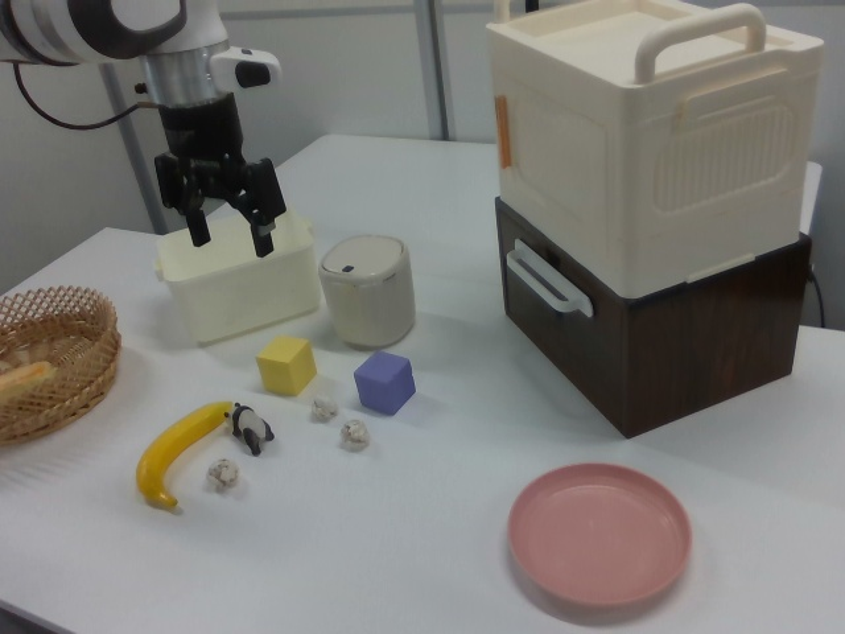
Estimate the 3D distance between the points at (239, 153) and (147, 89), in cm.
10.4
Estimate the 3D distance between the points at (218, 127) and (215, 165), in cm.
4.5
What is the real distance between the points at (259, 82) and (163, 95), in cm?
9.1
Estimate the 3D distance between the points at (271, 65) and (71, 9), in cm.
19.1
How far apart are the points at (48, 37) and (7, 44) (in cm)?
5.9
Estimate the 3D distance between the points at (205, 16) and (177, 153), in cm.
13.5
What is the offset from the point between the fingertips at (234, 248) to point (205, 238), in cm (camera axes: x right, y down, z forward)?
-3.7, -1.4, 2.0
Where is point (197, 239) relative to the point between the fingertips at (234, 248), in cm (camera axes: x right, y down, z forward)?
-4.3, -1.1, 1.0
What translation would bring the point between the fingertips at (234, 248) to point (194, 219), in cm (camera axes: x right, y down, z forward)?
-4.4, -3.2, 0.2
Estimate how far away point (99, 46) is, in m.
0.658
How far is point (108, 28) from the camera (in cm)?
65.0
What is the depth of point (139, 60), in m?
0.756
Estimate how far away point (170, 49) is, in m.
0.734
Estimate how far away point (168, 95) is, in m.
0.756
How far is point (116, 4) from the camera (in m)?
0.646
